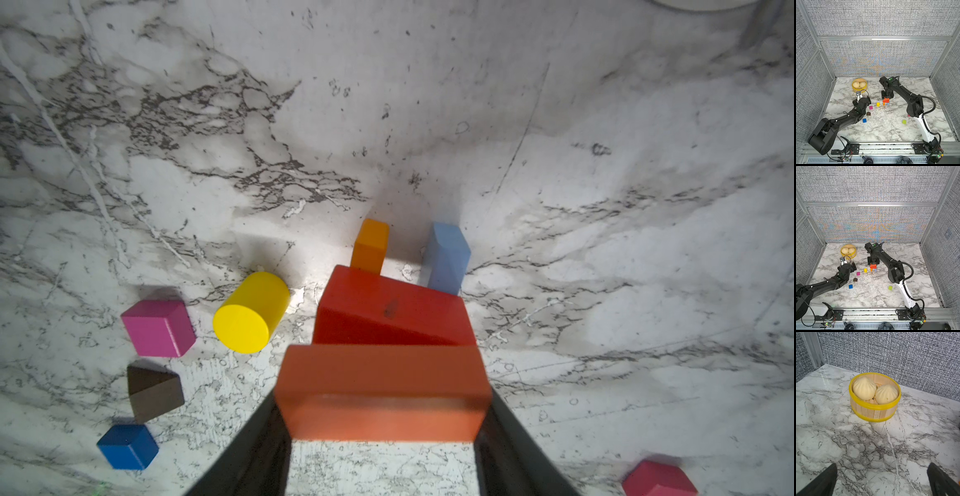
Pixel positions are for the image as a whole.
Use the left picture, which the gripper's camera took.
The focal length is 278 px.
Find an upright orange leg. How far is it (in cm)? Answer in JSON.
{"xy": [370, 245], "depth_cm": 12.2}
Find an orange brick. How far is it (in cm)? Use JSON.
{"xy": [383, 393], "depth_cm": 7.5}
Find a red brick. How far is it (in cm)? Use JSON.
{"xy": [393, 307], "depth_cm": 10.7}
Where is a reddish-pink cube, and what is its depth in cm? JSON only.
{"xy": [660, 478], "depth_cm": 19.3}
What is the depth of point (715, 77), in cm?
11.4
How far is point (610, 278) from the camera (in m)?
0.151
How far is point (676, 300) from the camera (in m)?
0.153
